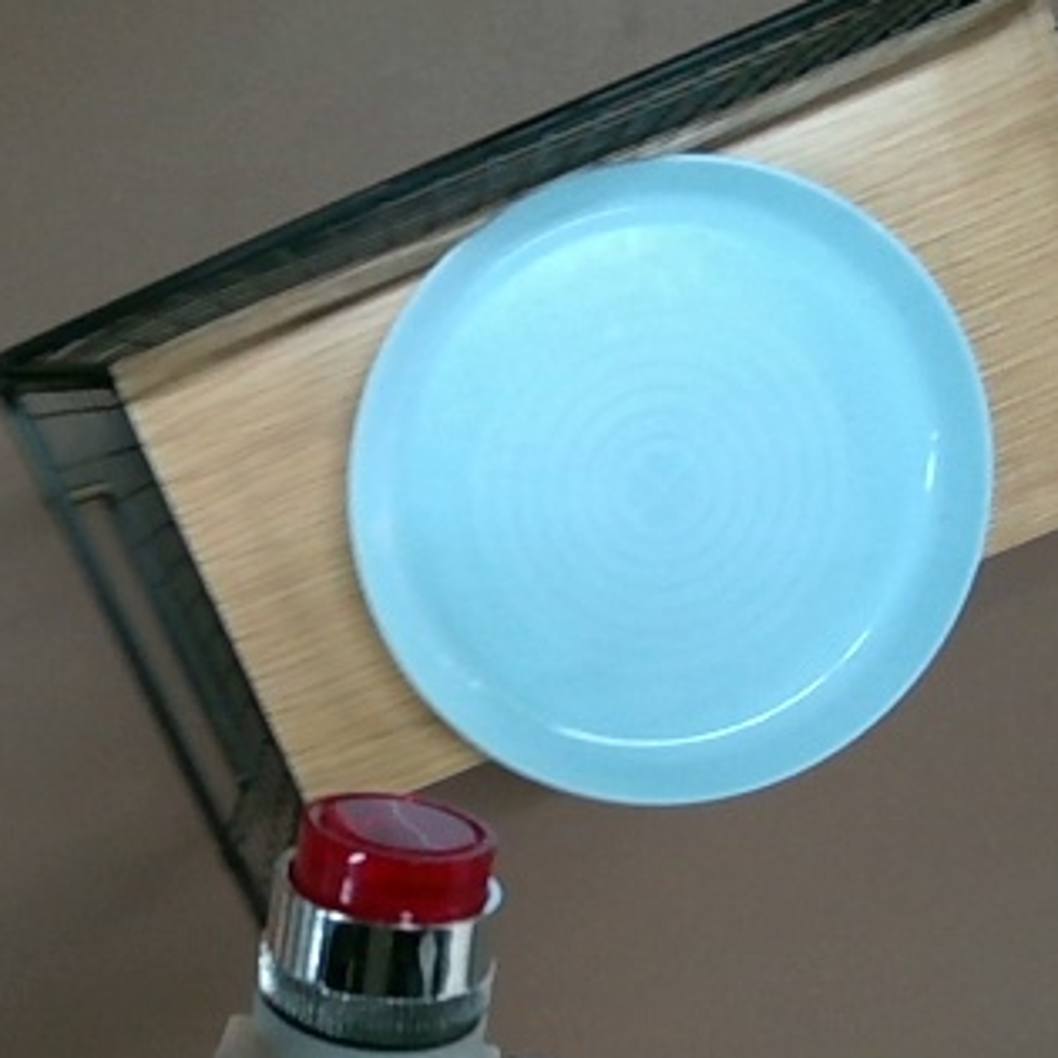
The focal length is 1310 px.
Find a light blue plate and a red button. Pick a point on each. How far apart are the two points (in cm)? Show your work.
Light blue plate: pixel (670, 488), depth ~ 38.7 cm
Red button: pixel (377, 858), depth ~ 14.2 cm
Offset across the image ~ 10.4 cm
Depth offset = 38.7 - 14.2 = 24.5 cm
Distance = sqrt(offset across the image**2 + depth offset**2) = sqrt(10.4**2 + 24.5**2) = 26.6 cm
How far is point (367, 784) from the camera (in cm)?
40.6
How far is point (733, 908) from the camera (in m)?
0.594
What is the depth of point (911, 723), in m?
0.579
